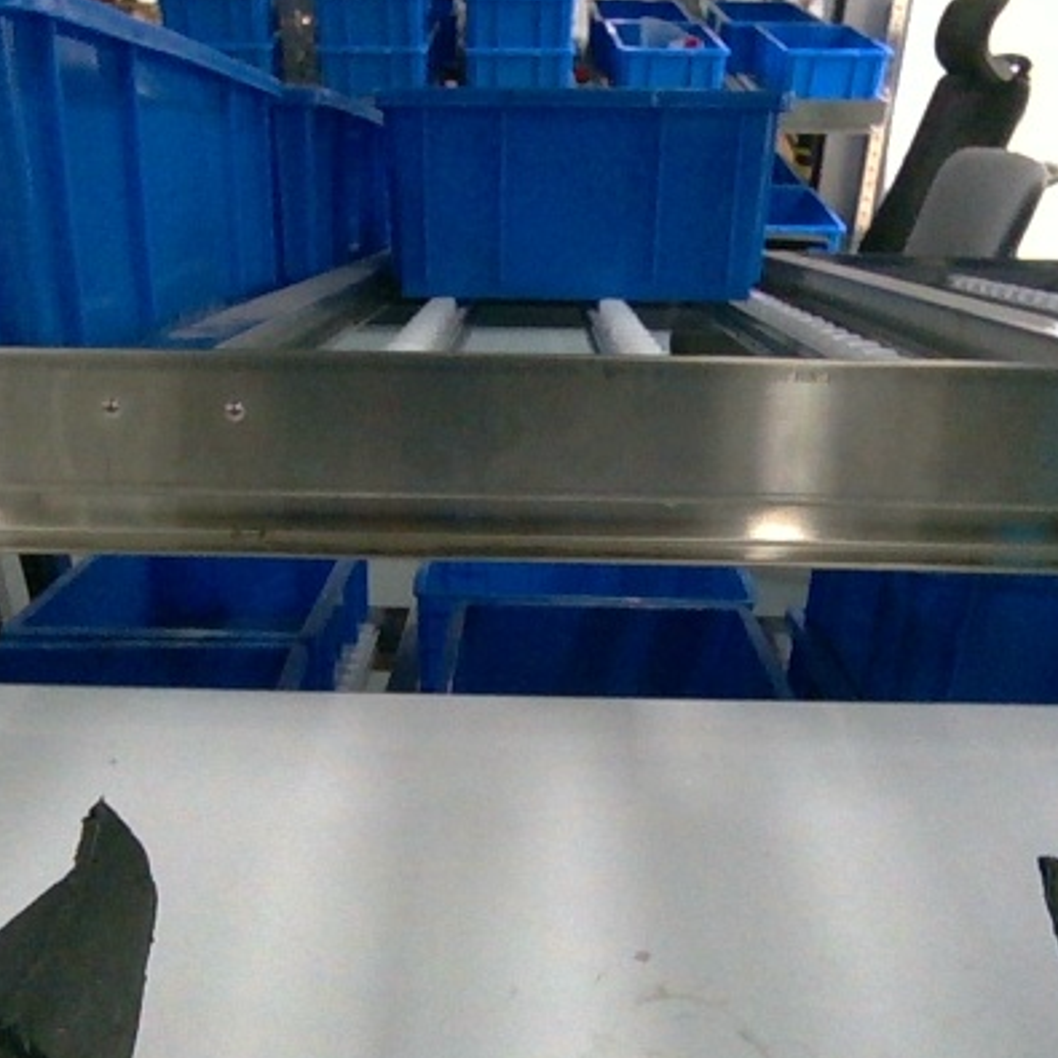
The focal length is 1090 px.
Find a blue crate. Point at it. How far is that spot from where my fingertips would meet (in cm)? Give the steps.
Where the fingertips would meet: pixel (604, 875), depth ≈ 10.0 cm
Blue crate: pixel (496, 218), depth ≈ 91.5 cm
Forward = object depth - fingertip depth = 91.5 - 10.0 = 81.5 cm
Right of the fingertips ≈ -2.0 cm
Down from the fingertips ≈ -37.1 cm
Distance = sqrt(forward^2 + right^2 + down^2) = sqrt(81.5^2 + (-2.0)^2 + (-37.1)^2) = 89.6 cm
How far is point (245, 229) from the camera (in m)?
0.798
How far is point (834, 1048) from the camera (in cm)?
38.4
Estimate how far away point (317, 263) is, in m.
0.939
